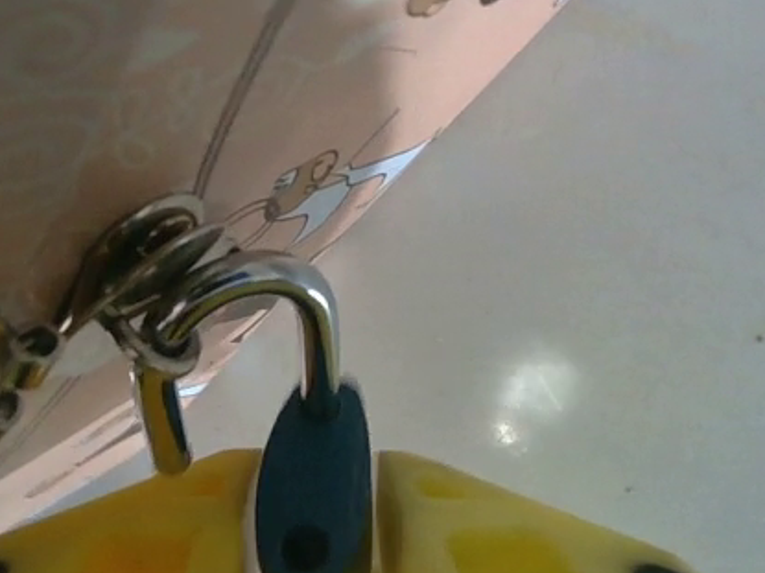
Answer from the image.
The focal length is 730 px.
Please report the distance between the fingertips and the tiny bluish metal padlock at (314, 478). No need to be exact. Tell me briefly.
The gap is 0.02 m.

